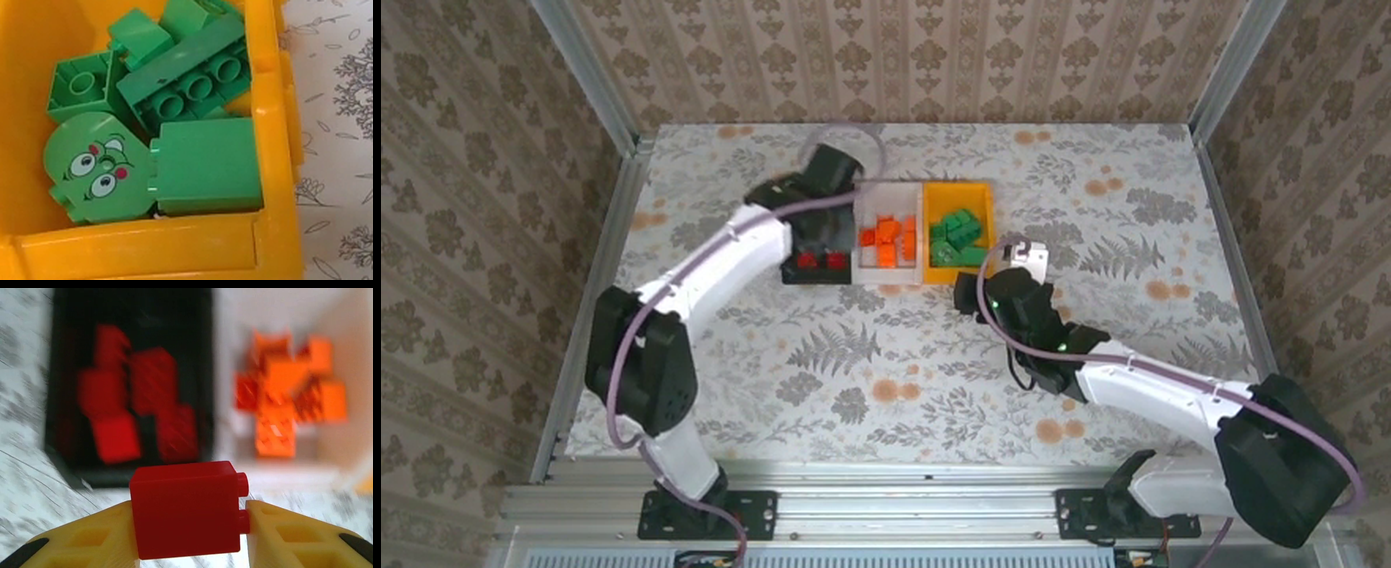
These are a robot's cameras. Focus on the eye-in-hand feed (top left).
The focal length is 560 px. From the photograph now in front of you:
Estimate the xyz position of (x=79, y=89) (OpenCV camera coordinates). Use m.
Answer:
(-0.051, -0.024, 0.269)

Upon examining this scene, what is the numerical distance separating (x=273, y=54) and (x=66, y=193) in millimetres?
103

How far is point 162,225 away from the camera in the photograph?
0.651 ft

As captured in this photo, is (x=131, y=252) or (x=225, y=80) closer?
(x=131, y=252)

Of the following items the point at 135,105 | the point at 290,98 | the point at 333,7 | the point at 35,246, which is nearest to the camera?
the point at 290,98

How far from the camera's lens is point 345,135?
25.1 centimetres

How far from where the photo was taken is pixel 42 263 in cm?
21.0

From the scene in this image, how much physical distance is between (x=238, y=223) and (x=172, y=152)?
0.037 metres

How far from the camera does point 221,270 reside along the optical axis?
19.7cm

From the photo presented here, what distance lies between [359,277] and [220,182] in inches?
2.71

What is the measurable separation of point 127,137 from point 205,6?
0.266 ft

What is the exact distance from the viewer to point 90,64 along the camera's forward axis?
0.271 meters

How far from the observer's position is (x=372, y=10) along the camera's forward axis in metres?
0.286

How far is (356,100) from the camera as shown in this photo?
0.259m

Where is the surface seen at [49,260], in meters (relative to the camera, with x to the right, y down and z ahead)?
(-0.051, 0.045, 0.209)

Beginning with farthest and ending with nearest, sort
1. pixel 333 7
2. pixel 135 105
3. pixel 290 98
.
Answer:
pixel 333 7 → pixel 135 105 → pixel 290 98

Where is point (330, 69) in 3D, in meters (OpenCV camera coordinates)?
(0.070, -0.034, 0.273)

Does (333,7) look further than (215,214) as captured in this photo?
Yes

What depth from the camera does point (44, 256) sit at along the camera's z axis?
8.23 inches

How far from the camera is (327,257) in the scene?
22.3 centimetres

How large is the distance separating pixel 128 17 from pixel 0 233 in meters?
0.125

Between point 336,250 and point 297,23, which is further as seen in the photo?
point 297,23

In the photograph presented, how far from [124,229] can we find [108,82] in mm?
80
